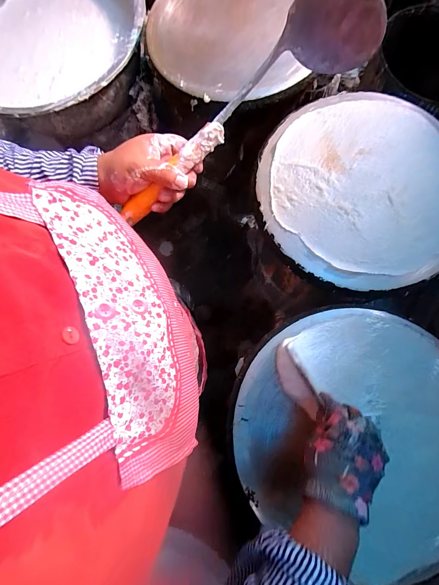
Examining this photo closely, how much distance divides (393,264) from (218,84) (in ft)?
1.519

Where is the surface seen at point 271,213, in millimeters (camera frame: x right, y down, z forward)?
(91, -132, 477)

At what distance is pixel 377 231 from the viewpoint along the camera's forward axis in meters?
0.452

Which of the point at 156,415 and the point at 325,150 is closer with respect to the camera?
the point at 156,415

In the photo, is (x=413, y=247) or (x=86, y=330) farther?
(x=413, y=247)

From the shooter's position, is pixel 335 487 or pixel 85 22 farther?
pixel 85 22

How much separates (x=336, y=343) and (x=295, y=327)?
6.6 centimetres

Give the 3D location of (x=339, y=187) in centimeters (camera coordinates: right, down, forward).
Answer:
(20.4, -17.4, 46.6)

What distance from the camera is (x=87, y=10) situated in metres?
0.789

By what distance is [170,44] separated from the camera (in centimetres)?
58.4

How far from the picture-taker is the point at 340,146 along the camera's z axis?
0.488 meters

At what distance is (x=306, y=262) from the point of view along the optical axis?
0.456 meters

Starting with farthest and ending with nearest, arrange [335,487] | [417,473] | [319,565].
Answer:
[417,473] > [335,487] > [319,565]

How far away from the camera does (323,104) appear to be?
52.4 centimetres

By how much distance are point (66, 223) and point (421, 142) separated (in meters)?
0.596

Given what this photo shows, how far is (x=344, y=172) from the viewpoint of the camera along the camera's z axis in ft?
1.549

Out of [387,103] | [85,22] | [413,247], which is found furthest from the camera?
[85,22]

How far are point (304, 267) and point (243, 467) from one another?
32.5 centimetres

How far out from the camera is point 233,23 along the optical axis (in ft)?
1.942

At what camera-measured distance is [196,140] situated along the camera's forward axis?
317 mm

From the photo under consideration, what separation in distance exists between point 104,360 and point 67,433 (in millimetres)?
48

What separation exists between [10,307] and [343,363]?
40.5cm

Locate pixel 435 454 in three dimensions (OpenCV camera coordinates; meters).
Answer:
(0.308, 0.232, 0.365)
